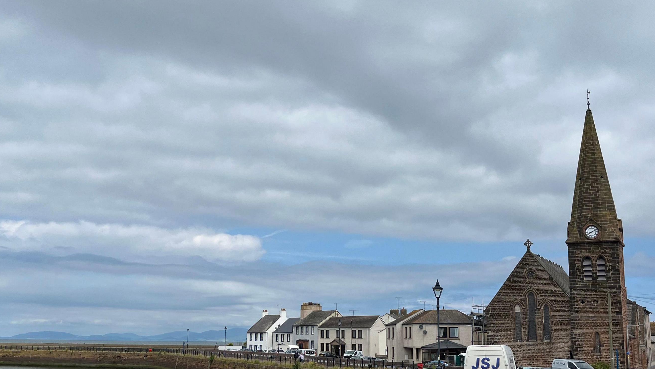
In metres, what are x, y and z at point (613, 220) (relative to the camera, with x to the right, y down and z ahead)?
(24.10, 3.05, 56.23)

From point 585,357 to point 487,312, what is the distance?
9.27 m

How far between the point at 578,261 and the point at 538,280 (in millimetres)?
3785

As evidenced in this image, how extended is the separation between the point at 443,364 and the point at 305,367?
38.6ft

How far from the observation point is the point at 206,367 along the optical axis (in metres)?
74.1

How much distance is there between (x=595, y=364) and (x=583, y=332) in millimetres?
2750

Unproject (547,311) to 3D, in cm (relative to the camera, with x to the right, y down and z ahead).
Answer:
(1907, 1106, 5733)

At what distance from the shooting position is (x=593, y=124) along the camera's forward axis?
59.5 metres

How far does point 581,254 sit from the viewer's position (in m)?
56.1

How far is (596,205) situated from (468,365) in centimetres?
3522

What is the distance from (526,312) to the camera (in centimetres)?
5827

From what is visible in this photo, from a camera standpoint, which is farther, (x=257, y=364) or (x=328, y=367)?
(x=257, y=364)

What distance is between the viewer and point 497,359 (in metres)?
25.9

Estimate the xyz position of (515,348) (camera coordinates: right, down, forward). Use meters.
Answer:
(16.46, 14.45, 57.87)

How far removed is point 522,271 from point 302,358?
70.5ft

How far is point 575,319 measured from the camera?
55214mm

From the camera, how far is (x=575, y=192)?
193 feet

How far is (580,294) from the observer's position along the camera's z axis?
55620mm

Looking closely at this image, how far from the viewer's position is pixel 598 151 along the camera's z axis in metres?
58.3
